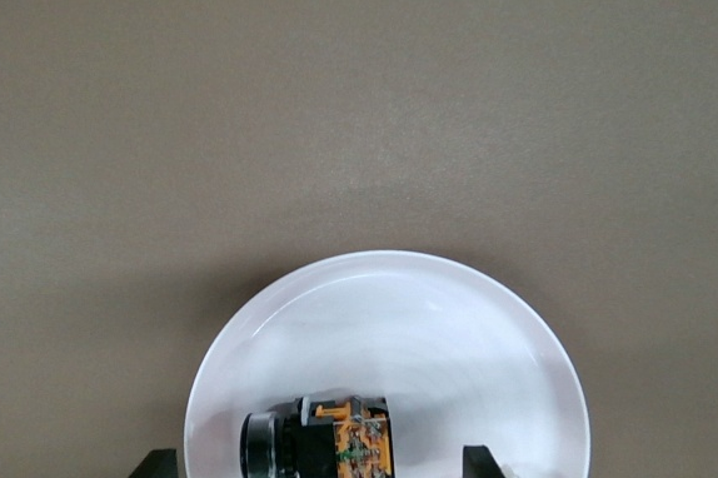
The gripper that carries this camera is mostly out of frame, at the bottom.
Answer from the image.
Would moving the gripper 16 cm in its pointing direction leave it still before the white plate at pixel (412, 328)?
No.
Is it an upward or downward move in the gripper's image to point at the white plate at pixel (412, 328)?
Up.
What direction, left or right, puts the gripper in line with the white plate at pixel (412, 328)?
Right.
